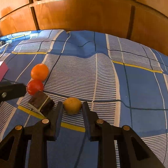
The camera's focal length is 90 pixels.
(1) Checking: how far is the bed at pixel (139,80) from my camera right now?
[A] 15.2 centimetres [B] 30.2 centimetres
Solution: A
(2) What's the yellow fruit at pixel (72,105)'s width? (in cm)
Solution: 2.5 centimetres
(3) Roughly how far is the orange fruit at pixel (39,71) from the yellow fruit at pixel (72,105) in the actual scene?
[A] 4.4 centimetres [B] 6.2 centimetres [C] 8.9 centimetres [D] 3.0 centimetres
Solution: C
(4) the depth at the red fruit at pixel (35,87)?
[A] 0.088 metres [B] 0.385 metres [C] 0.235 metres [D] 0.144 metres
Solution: D
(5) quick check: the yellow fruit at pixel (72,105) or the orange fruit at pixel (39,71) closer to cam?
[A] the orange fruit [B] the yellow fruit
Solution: B
